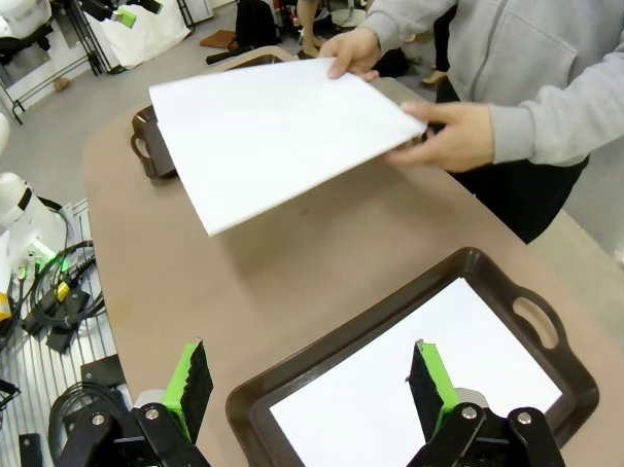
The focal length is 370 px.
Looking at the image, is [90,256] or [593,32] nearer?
[593,32]

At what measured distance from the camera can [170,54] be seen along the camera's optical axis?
3140 mm

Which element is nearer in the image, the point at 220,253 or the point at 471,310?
the point at 471,310

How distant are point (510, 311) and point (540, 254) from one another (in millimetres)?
1234

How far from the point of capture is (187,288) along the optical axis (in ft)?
1.742

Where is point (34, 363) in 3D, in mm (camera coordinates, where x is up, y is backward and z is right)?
(-287, -626, -619)

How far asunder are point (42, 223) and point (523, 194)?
1085 mm

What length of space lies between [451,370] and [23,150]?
12.190ft

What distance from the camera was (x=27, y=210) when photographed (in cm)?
67.4

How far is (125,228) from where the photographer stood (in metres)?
0.624

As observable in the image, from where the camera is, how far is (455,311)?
0.449m

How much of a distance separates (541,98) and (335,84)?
276mm

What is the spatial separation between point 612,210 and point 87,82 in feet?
14.777

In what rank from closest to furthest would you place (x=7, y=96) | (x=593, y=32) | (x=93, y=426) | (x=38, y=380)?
(x=93, y=426) < (x=593, y=32) < (x=38, y=380) < (x=7, y=96)

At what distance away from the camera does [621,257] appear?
52.41 inches

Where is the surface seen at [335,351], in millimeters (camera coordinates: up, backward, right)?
(-145, -440, 29)

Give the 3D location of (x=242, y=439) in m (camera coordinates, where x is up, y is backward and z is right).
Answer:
(-0.234, -0.372, -0.079)

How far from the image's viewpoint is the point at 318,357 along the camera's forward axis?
43.3 cm

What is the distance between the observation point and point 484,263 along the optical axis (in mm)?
462

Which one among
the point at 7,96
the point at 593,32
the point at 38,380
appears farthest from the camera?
the point at 7,96

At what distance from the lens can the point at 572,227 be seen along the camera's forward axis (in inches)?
57.94

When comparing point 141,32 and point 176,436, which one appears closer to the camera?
point 176,436

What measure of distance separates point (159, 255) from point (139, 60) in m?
3.493
